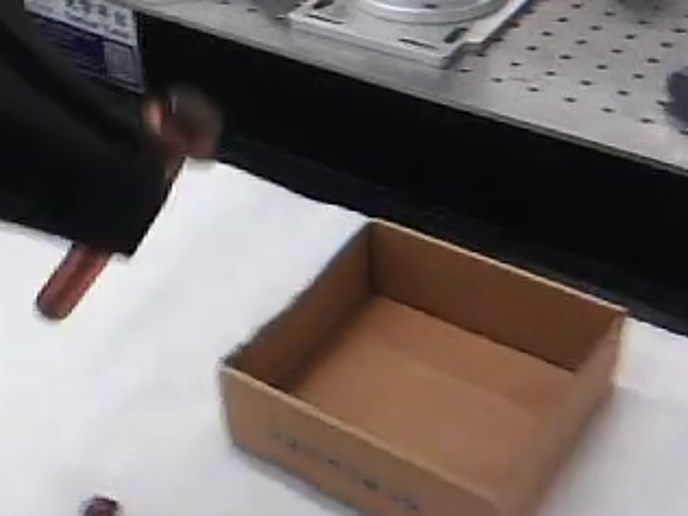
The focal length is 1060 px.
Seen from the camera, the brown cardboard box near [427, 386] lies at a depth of 51.1cm.
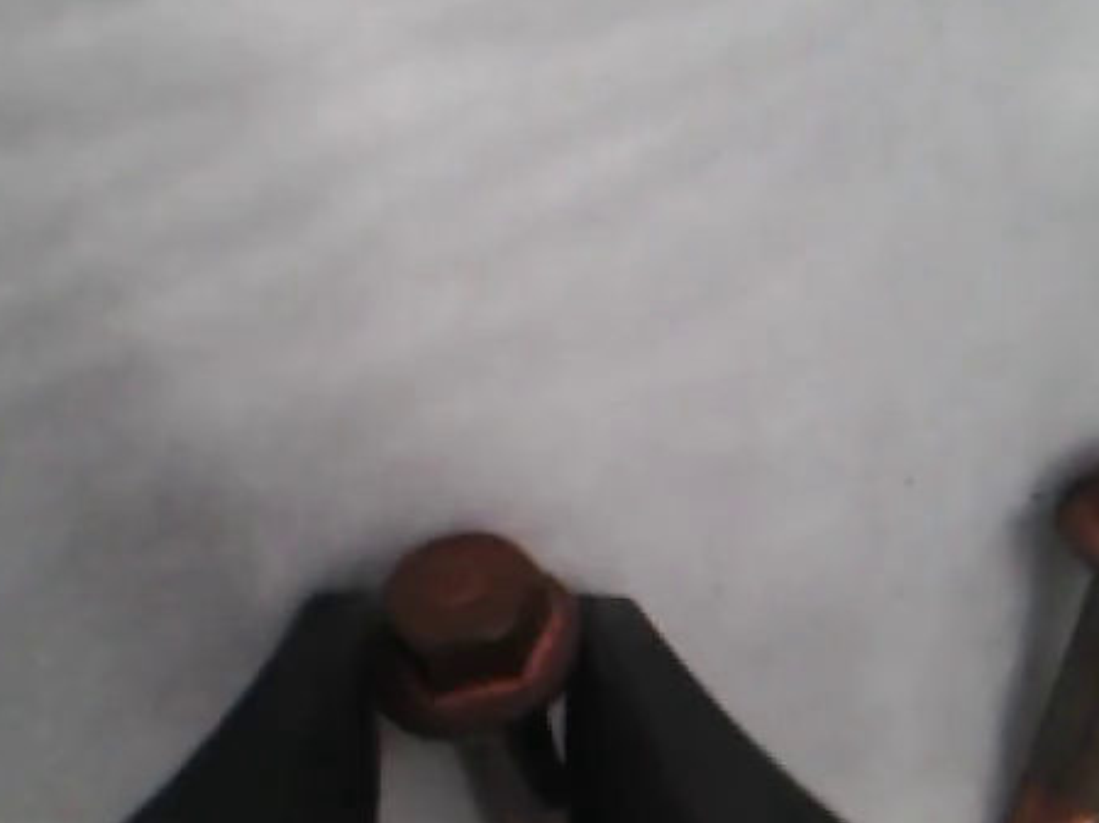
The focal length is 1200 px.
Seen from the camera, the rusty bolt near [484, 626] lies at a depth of 10.1cm.
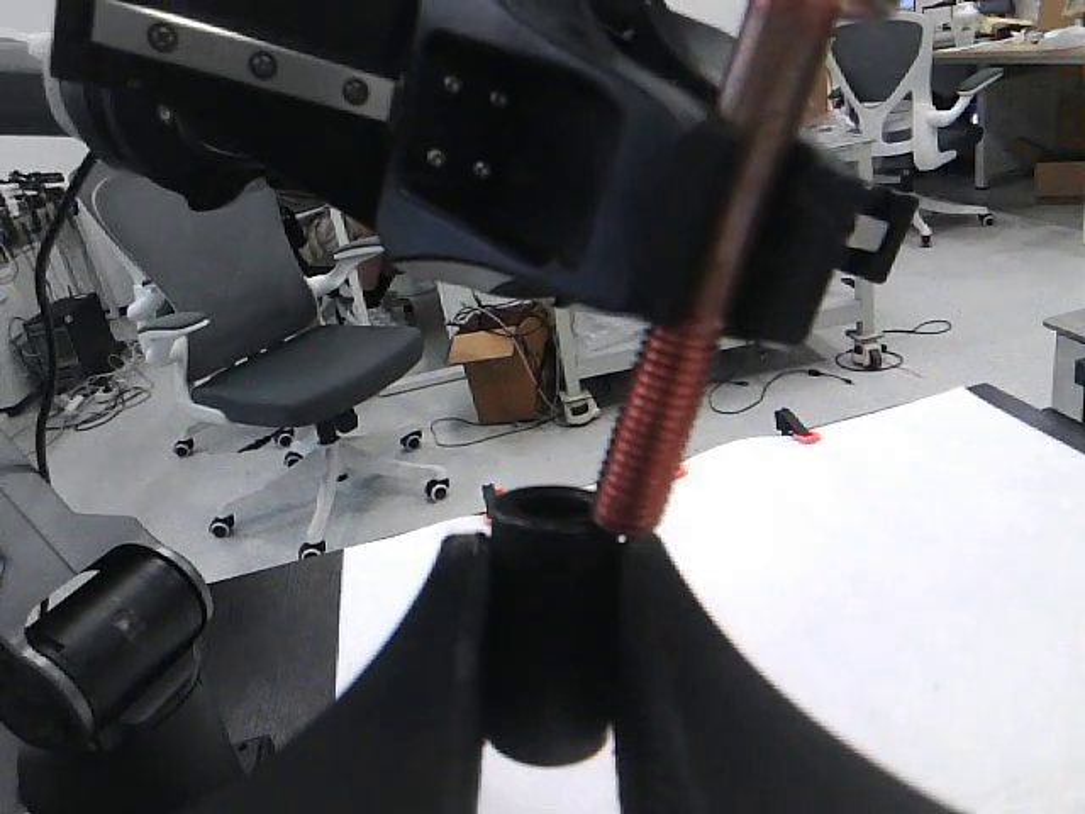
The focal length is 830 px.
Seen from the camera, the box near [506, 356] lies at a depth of 238.6cm.
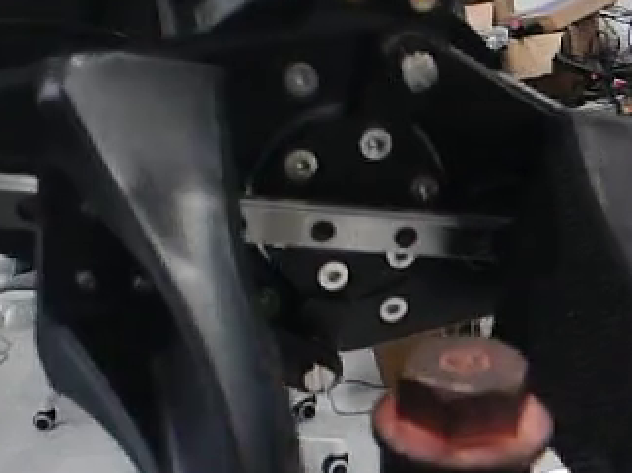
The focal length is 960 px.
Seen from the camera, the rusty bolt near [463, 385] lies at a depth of 9.8cm.
